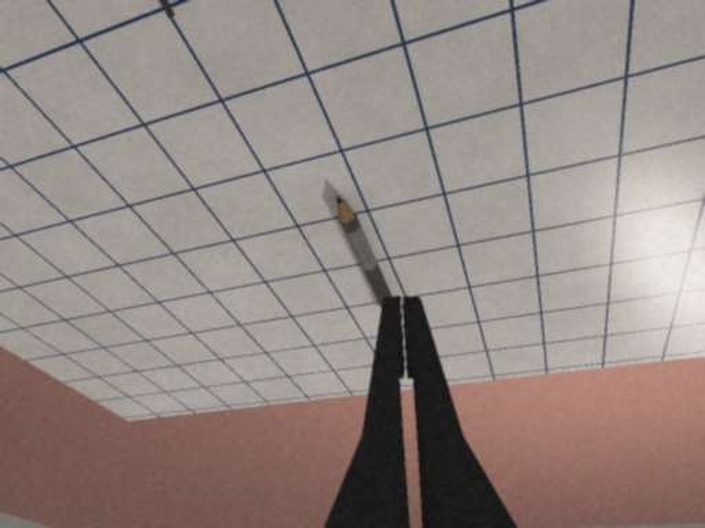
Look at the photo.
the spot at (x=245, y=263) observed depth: 30.4 cm
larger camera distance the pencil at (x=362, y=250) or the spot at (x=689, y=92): the pencil at (x=362, y=250)
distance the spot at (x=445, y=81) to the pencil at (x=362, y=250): 10.3 cm
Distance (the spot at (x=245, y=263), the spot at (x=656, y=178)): 22.8 cm
